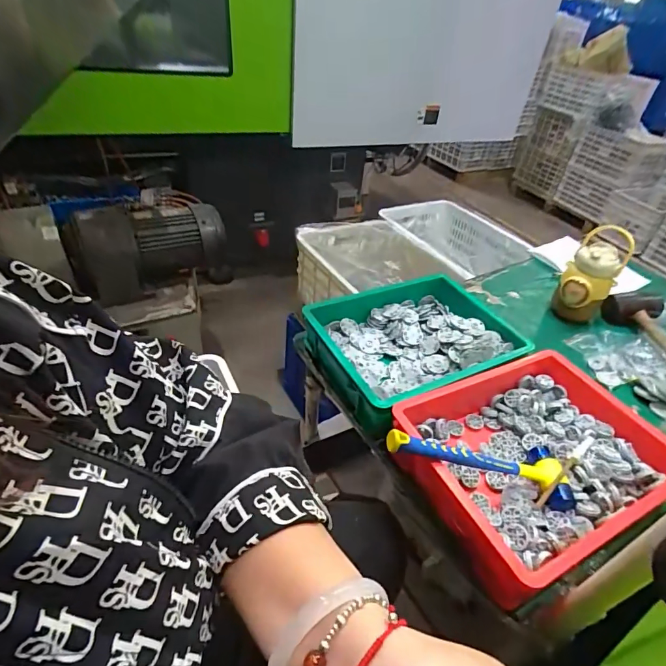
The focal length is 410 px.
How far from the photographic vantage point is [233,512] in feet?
0.835

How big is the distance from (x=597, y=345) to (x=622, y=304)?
165 millimetres

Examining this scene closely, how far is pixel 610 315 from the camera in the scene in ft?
2.981

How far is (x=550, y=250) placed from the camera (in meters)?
1.238

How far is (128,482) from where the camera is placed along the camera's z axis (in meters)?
0.207

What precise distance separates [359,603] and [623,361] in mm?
827

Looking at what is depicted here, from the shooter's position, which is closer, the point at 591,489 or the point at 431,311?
the point at 591,489

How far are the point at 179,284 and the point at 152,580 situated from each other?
4.415 feet

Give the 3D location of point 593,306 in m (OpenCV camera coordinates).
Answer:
(0.571, -0.058, 0.875)

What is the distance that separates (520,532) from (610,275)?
2.035 feet

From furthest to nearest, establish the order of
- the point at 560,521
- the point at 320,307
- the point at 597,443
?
the point at 320,307, the point at 597,443, the point at 560,521

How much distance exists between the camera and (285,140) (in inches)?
72.49

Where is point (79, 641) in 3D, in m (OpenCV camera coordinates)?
(-0.102, 0.125, 0.168)

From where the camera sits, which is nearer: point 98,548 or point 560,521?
point 98,548

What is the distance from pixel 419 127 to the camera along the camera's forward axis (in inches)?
75.06

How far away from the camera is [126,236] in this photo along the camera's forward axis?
137.4 centimetres

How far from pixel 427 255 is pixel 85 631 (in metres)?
1.294

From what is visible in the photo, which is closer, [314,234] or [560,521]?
[560,521]

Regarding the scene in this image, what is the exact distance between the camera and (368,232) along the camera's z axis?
1.372m

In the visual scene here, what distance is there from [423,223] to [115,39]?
1.883 metres

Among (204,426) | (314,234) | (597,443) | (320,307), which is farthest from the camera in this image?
(314,234)

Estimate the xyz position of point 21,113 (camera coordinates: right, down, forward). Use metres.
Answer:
(-0.811, -0.572, 1.123)

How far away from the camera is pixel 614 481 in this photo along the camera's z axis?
547 mm
